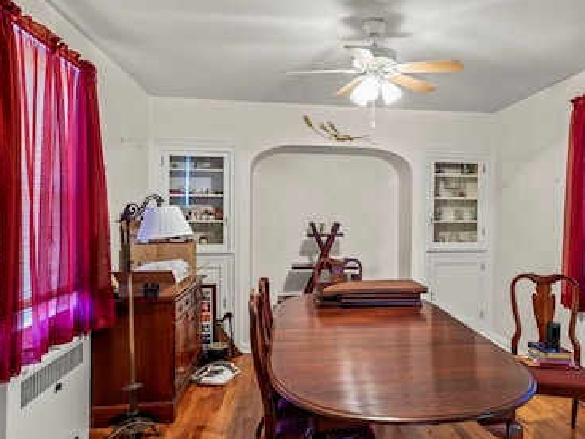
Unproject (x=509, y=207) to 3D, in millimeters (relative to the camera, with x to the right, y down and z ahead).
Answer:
(2146, -119, 4434)

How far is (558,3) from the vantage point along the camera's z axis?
7.39ft

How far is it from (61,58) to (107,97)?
92cm

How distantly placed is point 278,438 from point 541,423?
1.94 meters

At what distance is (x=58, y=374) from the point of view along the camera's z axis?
2731 mm

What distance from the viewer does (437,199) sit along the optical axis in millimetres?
4879

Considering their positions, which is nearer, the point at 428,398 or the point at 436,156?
the point at 428,398

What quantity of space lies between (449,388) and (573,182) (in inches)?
93.9

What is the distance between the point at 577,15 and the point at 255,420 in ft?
10.3

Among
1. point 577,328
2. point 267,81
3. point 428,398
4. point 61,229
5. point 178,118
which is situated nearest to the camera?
point 428,398

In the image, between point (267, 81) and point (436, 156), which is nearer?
point (267, 81)

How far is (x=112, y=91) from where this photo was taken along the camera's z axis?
12.1ft

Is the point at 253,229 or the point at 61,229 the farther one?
the point at 253,229

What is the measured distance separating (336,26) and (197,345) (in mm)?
2748

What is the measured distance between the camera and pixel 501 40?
279 cm

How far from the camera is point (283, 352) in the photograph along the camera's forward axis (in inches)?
80.2

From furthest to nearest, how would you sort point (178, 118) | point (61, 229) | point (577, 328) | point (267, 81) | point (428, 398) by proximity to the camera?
point (178, 118) > point (267, 81) > point (577, 328) > point (61, 229) > point (428, 398)

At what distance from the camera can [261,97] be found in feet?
14.9

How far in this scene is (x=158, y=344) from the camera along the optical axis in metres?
3.27

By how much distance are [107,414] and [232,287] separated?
1723mm

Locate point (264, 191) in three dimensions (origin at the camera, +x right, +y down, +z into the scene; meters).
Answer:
(-0.26, -0.30, 5.20)

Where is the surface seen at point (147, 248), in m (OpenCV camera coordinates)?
(-1.08, 0.23, 3.91)

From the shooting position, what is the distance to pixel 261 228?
17.1 ft
